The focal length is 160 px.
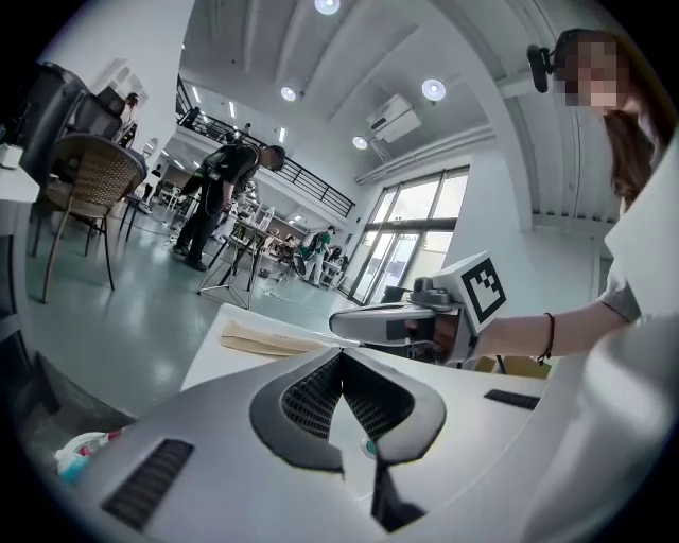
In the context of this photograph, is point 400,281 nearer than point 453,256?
No

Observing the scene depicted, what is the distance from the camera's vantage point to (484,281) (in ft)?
0.418

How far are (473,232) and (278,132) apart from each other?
7.090 meters

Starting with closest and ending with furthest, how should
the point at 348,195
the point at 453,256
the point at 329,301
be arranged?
the point at 453,256 → the point at 329,301 → the point at 348,195

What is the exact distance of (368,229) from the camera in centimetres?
536.4

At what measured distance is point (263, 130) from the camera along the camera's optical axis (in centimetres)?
466.6

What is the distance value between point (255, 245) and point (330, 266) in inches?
121.99

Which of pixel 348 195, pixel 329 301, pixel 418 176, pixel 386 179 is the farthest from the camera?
pixel 348 195

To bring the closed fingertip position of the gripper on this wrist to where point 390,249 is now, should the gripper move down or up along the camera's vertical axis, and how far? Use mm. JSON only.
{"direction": "up", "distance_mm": 560}

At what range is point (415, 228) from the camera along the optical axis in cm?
367.7

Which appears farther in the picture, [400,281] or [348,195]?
[348,195]

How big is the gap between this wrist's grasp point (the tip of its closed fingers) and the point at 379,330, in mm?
44

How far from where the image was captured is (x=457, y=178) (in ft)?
10.285

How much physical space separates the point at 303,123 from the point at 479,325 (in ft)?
23.613

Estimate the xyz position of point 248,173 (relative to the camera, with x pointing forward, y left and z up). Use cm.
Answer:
(135.5, 93.4, 97.0)

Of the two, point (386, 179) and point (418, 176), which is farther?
point (386, 179)

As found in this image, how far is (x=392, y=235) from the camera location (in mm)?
4311

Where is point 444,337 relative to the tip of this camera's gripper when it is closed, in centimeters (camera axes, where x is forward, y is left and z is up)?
(2.4, -9.2, -1.4)

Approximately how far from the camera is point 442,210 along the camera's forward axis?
325.3cm

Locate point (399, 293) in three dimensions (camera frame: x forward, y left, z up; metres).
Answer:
(0.325, -0.123, -0.052)

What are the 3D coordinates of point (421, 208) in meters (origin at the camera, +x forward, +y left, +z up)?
(3.813, -2.121, 1.592)

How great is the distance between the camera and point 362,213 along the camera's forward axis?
5570mm

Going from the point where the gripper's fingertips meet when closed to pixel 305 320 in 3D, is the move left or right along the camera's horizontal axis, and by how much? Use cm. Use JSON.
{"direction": "left", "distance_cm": 39.3}

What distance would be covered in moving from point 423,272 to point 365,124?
5103 mm

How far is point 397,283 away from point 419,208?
6.993 ft

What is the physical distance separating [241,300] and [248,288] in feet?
1.020

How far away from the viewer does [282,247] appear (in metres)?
2.863
